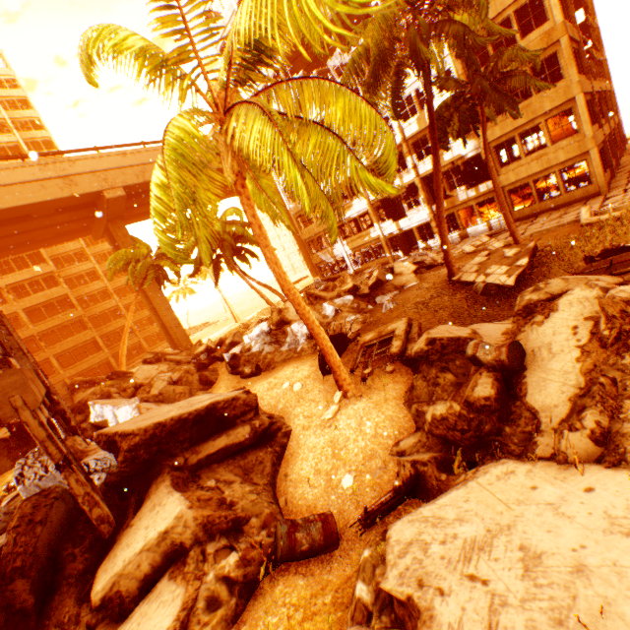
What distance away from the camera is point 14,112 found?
45.3 metres

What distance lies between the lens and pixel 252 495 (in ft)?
19.0

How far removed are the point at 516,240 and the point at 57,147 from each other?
206ft

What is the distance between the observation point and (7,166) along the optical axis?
75.2 ft

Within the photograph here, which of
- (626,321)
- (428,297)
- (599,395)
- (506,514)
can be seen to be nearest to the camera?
(506,514)

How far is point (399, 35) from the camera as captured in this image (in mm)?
11906

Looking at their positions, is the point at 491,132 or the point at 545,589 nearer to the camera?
the point at 545,589

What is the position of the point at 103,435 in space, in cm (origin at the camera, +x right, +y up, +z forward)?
(-454, -259, 678)

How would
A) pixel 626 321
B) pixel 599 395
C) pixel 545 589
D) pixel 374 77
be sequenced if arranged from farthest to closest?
pixel 374 77
pixel 626 321
pixel 599 395
pixel 545 589

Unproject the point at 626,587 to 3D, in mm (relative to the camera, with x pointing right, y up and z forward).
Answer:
(2191, -1914, 2215)

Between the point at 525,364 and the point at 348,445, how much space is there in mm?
3821

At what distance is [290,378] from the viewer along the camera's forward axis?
35.8ft

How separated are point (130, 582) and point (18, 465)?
4.92 meters

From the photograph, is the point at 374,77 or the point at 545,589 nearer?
the point at 545,589

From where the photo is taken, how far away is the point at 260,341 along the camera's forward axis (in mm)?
14875

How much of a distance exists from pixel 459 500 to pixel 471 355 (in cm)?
300

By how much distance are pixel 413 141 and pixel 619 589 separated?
88.1ft

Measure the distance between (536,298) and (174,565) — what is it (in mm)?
7719

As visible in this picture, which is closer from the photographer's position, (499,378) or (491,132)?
(499,378)

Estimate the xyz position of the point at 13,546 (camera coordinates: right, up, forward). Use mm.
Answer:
(-4972, -3821, 5191)

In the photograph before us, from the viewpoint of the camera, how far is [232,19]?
1158 inches

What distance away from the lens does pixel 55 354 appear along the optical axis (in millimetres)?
36844

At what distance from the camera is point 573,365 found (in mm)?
4816
